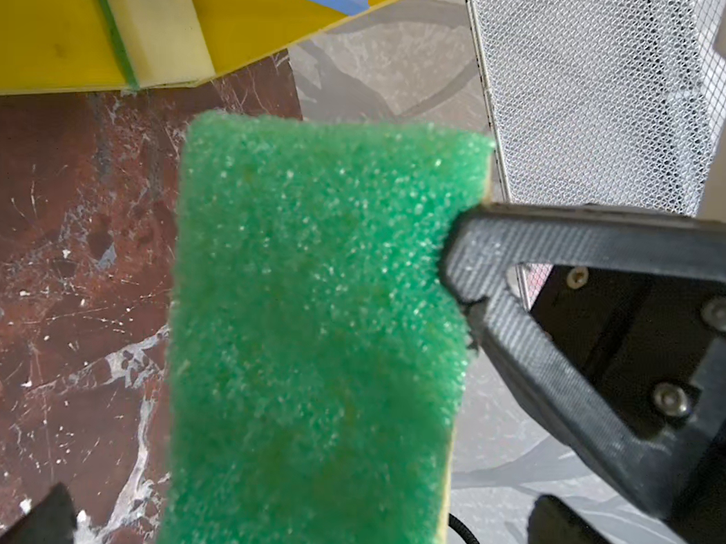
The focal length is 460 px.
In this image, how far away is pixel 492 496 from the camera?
0.66m

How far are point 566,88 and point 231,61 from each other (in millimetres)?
372

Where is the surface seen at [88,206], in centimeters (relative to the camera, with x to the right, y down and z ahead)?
(-14.9, -3.3, 23.4)

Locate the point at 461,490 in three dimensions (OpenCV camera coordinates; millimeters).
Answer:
(129, 280, 674)

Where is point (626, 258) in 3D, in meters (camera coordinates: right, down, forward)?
(0.054, -0.003, 0.106)

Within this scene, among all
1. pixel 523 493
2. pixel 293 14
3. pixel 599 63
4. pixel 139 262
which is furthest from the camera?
pixel 523 493

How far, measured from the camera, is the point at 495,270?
101 mm

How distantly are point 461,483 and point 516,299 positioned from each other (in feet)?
2.08

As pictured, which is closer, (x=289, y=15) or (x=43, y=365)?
(x=43, y=365)

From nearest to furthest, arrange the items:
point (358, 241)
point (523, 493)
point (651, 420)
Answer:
point (358, 241)
point (651, 420)
point (523, 493)

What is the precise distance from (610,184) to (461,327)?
51.2 centimetres

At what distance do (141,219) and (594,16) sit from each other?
0.48 metres

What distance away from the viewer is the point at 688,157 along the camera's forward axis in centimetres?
51.3

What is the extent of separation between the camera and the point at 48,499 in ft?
0.27

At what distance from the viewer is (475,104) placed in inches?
21.92

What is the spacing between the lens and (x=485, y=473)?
2.162 feet

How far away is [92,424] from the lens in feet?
0.72

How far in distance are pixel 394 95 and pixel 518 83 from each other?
13.8 cm

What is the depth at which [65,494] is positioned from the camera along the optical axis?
8.8cm

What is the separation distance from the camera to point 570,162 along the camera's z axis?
543 mm

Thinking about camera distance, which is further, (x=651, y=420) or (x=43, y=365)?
(x=43, y=365)

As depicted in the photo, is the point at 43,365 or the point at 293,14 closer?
the point at 43,365

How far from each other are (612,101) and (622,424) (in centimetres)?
48.9
